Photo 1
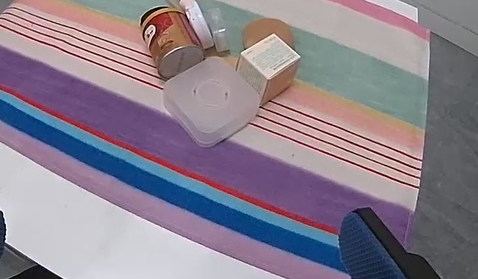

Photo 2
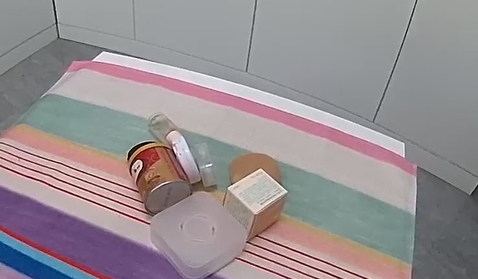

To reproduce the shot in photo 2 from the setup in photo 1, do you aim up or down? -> Up.
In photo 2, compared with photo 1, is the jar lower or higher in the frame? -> Lower.
